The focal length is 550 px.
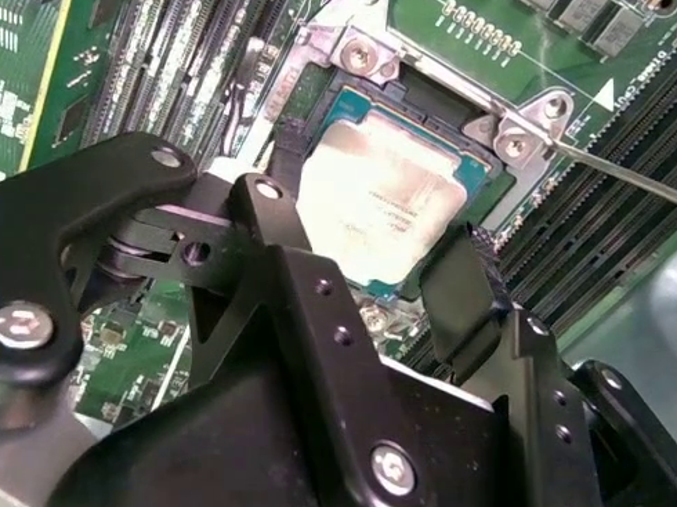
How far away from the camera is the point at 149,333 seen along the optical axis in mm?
191

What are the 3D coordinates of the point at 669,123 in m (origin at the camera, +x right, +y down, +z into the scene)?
(0.086, -0.034, 0.141)

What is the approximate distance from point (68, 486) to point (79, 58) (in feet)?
0.304

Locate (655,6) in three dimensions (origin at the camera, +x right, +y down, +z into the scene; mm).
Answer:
(73, -57, 125)

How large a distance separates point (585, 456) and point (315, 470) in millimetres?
44

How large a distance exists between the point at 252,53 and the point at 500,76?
6.2 cm

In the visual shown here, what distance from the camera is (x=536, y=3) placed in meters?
0.121

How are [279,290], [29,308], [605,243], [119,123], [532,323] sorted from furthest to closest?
[605,243]
[119,123]
[532,323]
[279,290]
[29,308]

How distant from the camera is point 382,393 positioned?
72 mm

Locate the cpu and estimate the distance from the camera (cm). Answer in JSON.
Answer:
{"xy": [383, 199], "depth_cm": 14.8}

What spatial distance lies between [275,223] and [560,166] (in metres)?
0.090

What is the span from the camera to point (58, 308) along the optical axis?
0.210ft

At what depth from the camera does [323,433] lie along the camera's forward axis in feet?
0.212

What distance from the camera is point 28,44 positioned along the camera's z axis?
0.134 meters

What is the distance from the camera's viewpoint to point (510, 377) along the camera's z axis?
0.324ft

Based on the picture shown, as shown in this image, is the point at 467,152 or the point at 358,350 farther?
the point at 467,152

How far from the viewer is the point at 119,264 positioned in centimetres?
9.6

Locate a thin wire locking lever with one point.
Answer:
(665, 189)

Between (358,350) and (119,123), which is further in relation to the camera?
(119,123)
